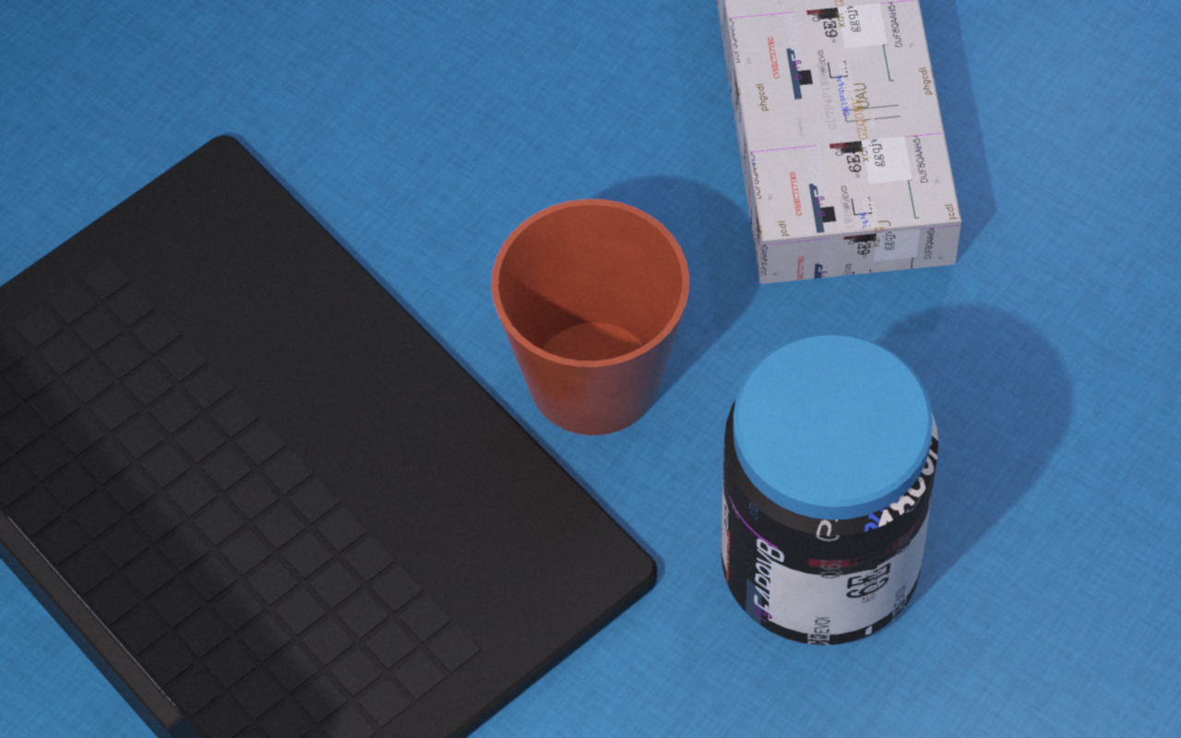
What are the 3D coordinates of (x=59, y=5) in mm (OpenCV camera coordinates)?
(-257, -175, 1568)

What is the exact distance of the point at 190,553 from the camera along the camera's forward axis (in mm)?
1402

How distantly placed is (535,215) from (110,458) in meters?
0.216

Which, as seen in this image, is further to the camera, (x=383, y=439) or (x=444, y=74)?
(x=444, y=74)

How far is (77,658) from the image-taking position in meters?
1.392

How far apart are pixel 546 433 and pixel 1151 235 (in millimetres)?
295

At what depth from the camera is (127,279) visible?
1473mm

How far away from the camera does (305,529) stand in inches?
55.42

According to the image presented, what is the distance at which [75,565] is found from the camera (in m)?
1.400

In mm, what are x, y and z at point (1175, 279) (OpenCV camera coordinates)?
(266, -40, 1476)

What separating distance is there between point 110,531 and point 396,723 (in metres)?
0.157

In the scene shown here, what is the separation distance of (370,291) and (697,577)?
0.666 ft

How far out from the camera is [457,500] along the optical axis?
141.3 centimetres

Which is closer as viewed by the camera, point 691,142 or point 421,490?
point 421,490

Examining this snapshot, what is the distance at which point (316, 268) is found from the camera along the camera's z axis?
1.475 meters

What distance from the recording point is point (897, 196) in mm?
1457
